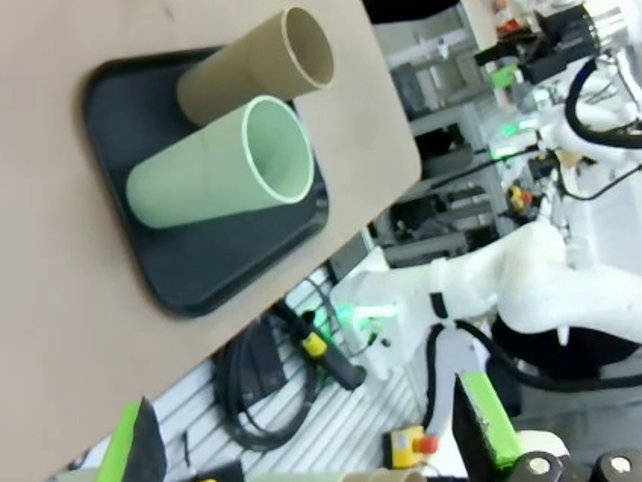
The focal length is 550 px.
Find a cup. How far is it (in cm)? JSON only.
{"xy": [280, 61], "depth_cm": 49.8}
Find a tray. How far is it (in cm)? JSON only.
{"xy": [196, 266], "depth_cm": 54.9}
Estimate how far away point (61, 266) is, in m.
0.429
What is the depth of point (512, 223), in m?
2.216
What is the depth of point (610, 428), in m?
3.009
